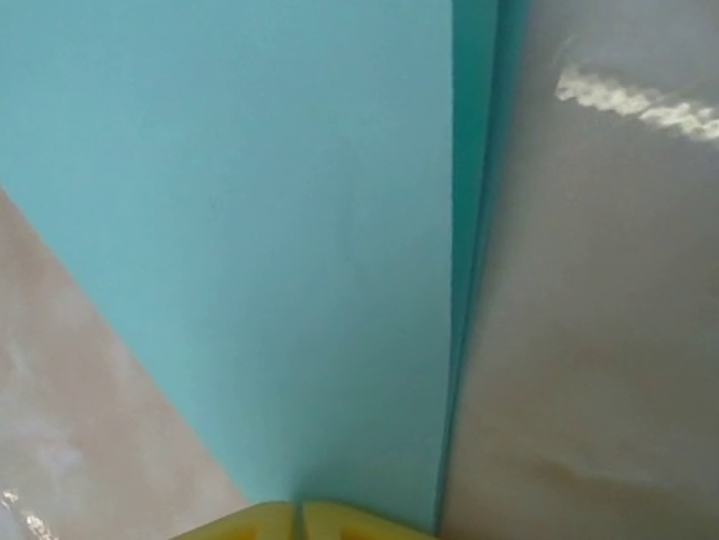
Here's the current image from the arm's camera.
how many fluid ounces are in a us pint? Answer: there are 16 us fluid ounces in a us pint.
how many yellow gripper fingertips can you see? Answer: two of them
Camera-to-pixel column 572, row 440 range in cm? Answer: 7.3
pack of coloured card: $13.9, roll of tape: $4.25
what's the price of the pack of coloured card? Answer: $13.9
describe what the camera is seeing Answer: a light blue-green sheet that looks like folded paper lies on a shiny, pinkish-beige surface with a marbled look. a darker teal layer shows along its right edge. light is glinting off the surface in a couple of spots.
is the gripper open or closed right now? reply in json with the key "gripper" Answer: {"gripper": "closed"}
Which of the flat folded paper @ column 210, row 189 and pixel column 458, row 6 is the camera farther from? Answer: flat folded paper @ column 210, row 189
